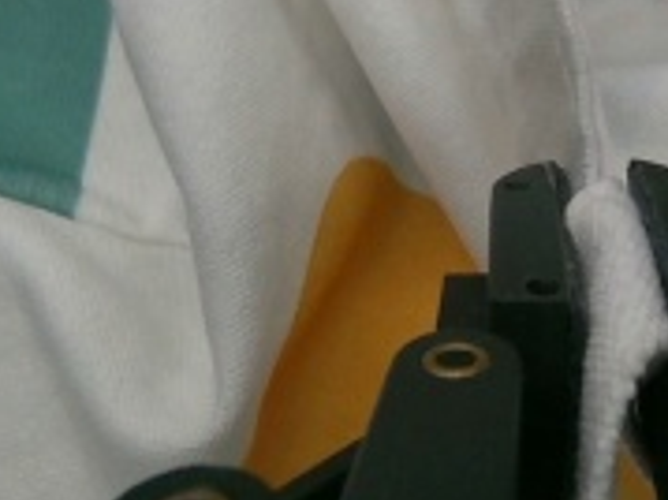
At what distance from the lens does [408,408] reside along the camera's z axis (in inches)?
2.56

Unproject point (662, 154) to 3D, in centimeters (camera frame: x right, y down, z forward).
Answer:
(5.8, -1.7, 13.5)

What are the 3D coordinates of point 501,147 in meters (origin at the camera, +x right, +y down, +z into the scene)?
(0.027, -0.017, 0.130)

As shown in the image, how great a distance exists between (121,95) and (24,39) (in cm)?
2.6

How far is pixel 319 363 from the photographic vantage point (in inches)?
6.07

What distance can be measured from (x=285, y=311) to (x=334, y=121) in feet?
0.128

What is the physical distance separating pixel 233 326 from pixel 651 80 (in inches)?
3.49

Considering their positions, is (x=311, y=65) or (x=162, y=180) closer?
(x=311, y=65)

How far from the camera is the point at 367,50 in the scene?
13.4cm

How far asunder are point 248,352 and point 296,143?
0.149 feet

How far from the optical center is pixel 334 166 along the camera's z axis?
0.159 meters

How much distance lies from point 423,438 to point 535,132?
0.071 meters

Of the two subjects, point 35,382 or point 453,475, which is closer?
point 453,475

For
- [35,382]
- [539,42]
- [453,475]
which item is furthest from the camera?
[35,382]

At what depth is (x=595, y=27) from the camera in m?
0.191

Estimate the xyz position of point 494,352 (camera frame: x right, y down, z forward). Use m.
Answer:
(0.014, 0.009, 0.070)

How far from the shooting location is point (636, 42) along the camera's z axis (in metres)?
0.184

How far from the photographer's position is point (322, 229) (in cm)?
15.6

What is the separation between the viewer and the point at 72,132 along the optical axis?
187mm

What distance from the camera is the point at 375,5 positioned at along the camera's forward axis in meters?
0.131

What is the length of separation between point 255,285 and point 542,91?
0.167ft

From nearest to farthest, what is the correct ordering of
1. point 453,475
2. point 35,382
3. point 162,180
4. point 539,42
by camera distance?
point 453,475
point 539,42
point 35,382
point 162,180

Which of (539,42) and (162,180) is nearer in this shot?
(539,42)
